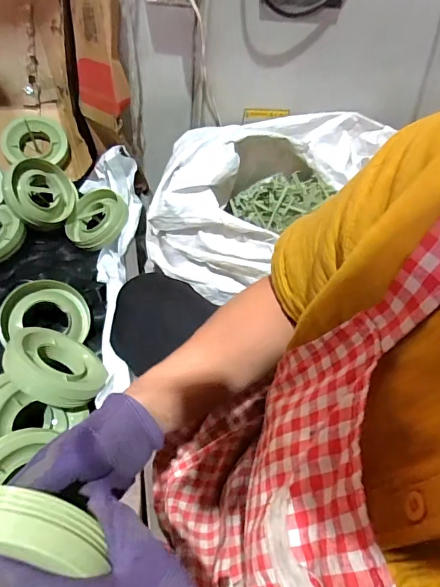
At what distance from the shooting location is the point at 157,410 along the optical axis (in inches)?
13.12

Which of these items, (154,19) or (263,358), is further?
(154,19)

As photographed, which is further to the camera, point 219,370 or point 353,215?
point 219,370

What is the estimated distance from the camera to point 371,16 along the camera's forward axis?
761 mm

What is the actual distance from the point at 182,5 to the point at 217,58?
111mm

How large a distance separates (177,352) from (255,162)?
54.3cm

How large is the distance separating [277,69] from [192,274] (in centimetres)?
44.1

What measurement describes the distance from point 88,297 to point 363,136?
0.675 metres

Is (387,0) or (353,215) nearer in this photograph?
(353,215)

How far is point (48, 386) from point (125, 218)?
413mm

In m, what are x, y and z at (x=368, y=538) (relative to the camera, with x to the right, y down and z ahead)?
(0.064, 0.105, 0.175)

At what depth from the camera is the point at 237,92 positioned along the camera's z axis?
813 mm

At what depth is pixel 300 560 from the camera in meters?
0.212

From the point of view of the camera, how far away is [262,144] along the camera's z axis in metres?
0.754

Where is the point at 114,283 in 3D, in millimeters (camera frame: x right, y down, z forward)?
(-184, -18, 708)

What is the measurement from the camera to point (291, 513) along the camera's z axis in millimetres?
223

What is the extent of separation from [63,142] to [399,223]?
86.6cm

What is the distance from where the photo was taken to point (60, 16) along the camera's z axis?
918 millimetres

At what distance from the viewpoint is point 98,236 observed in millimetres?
810

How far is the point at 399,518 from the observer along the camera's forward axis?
19.3 cm

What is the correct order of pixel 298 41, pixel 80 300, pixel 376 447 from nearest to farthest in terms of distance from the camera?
pixel 376 447 → pixel 80 300 → pixel 298 41

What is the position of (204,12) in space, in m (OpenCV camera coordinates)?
(-0.028, -0.505, 0.733)

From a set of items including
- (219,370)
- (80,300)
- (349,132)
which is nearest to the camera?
(219,370)
